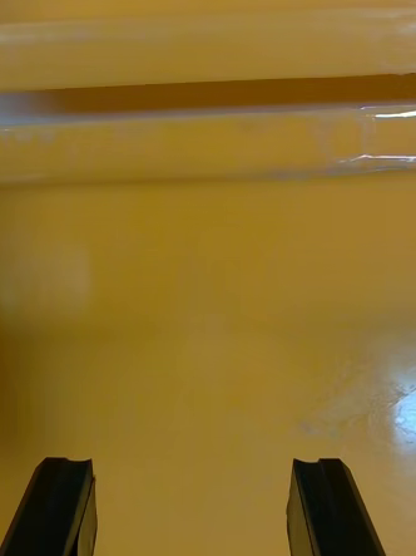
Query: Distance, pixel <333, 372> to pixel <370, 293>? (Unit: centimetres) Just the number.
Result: 4.0
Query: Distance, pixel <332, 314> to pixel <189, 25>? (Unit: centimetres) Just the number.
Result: 13.5
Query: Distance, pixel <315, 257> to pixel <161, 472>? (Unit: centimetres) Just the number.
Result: 12.8
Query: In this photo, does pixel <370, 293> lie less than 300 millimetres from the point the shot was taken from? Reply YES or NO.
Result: YES
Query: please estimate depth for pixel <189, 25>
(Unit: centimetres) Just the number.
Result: 10.8
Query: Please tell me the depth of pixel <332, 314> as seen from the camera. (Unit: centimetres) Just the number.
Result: 20.8
